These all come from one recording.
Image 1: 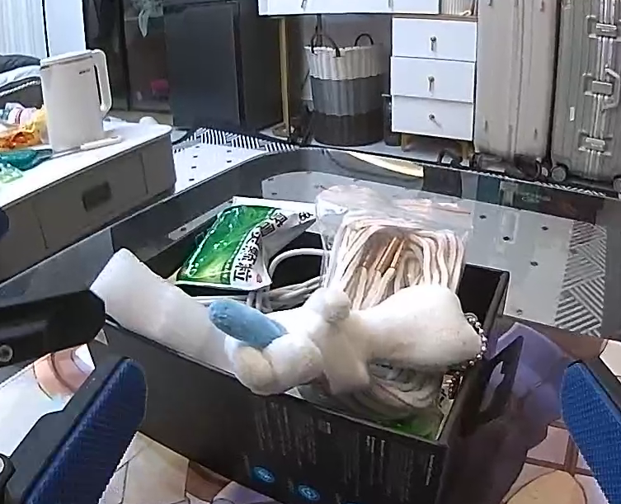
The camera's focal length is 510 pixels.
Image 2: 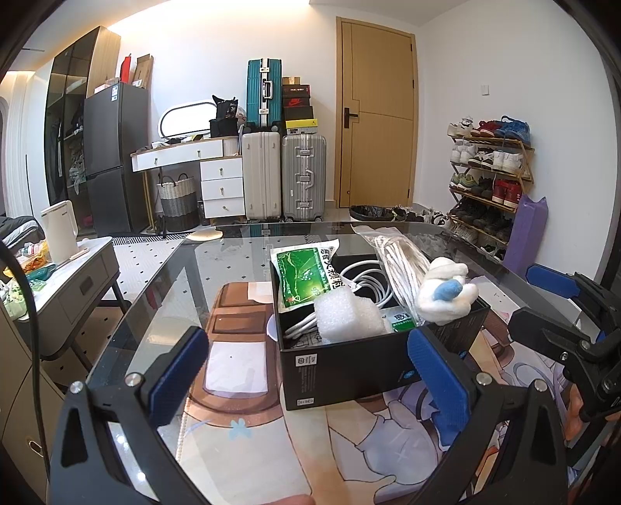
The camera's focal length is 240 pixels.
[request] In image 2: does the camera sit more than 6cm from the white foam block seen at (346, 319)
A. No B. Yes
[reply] B
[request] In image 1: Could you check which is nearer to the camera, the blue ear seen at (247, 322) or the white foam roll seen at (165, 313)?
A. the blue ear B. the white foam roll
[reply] A
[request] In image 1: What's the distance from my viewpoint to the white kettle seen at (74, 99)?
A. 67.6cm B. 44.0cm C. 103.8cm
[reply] C
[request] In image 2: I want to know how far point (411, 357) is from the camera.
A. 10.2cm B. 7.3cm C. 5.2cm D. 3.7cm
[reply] A
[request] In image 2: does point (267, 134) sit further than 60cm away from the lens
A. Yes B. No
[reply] A
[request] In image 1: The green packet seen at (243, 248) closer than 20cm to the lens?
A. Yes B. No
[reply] B
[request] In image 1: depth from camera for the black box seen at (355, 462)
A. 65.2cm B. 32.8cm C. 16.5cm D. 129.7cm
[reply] C
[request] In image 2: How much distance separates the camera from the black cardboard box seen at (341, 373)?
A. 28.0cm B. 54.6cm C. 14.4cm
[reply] C
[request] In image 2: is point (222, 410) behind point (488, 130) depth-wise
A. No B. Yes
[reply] A
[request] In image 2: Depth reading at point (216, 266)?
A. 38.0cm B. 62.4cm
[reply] A
